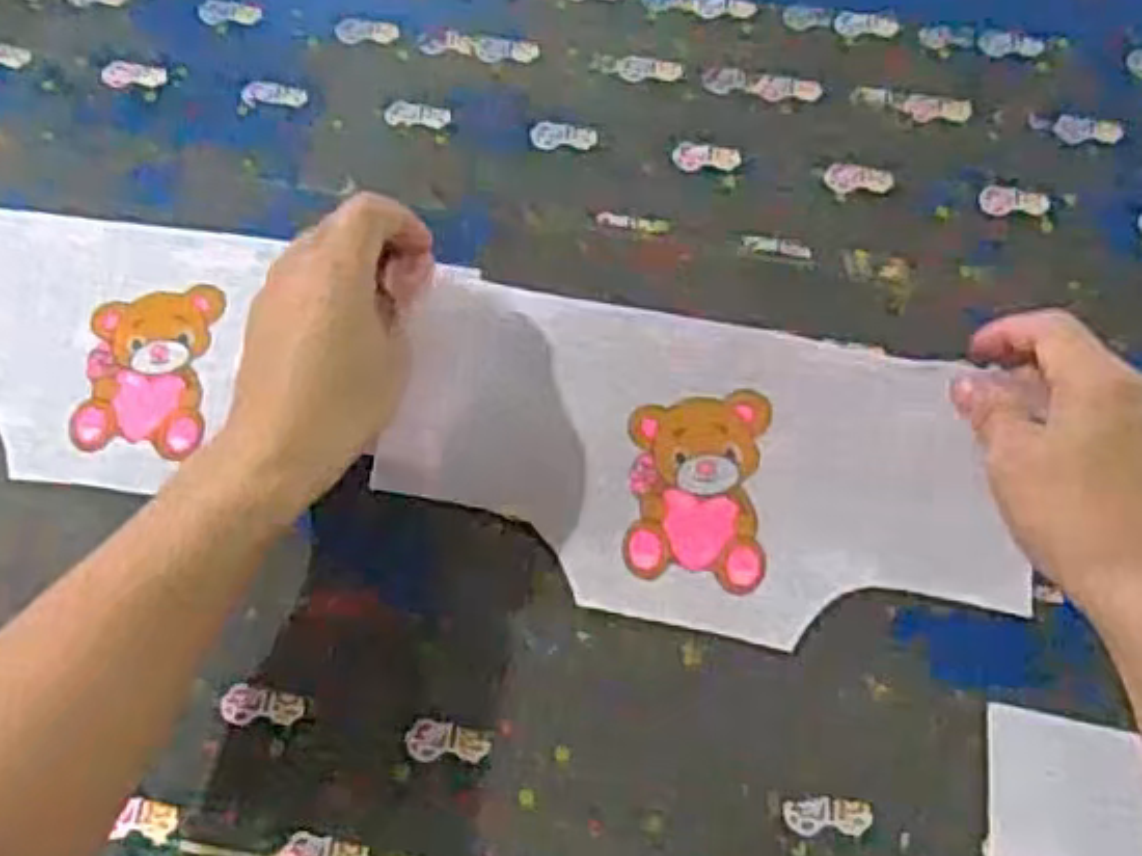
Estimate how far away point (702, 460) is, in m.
0.516
